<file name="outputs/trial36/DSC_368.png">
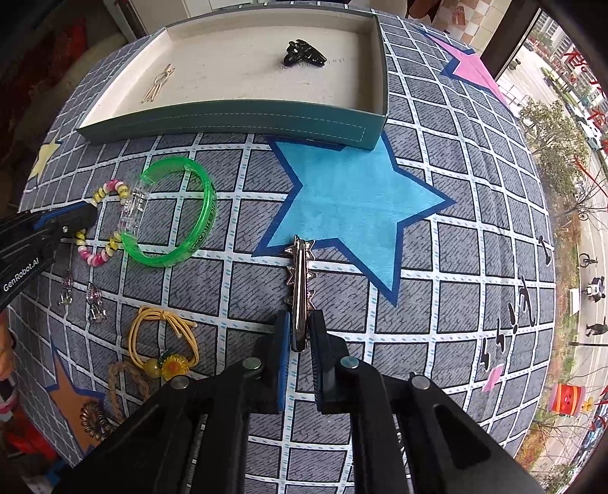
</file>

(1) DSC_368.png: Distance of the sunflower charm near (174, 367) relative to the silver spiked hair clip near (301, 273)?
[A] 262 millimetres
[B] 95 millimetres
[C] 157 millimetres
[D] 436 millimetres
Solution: [B] 95 millimetres
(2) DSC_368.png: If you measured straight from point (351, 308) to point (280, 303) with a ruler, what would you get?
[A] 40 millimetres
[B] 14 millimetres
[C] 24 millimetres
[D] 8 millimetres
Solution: [A] 40 millimetres
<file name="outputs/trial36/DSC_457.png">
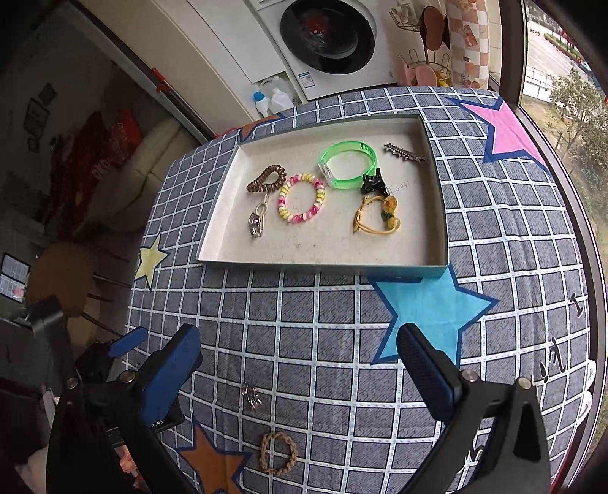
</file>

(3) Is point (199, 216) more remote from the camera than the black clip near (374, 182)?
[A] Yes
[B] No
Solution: [A] Yes
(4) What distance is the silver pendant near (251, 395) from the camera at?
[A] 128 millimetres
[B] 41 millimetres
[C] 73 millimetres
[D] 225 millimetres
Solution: [D] 225 millimetres
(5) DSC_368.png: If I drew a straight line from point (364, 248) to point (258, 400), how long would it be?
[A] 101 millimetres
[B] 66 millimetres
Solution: [A] 101 millimetres
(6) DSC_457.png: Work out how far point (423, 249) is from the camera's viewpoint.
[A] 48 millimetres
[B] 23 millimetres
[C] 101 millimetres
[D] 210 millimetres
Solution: [D] 210 millimetres
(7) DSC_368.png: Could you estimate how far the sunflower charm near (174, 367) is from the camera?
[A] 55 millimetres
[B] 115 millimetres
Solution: [B] 115 millimetres
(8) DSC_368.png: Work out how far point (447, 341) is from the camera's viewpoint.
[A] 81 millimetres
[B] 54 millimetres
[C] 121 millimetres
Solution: [C] 121 millimetres
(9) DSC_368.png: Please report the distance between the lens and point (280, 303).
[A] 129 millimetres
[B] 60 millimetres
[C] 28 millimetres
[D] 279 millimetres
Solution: [A] 129 millimetres
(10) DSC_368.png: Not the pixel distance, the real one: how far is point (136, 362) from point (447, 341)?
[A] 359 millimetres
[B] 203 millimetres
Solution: [B] 203 millimetres
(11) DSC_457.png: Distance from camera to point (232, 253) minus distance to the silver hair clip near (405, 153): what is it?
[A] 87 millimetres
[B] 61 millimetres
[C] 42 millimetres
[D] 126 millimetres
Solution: [B] 61 millimetres
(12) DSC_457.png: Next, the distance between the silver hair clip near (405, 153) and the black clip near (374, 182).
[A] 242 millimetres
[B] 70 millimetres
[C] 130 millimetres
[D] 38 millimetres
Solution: [B] 70 millimetres
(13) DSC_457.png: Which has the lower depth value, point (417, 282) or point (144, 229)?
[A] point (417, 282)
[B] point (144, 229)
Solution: [A] point (417, 282)
